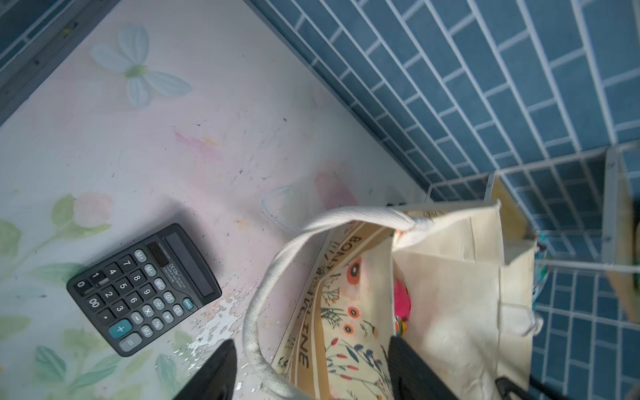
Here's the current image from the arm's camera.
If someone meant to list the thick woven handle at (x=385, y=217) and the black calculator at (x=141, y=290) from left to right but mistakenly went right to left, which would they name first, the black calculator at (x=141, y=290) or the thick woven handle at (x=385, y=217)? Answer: the thick woven handle
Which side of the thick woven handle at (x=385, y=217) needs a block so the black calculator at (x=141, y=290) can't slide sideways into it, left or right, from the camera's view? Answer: left
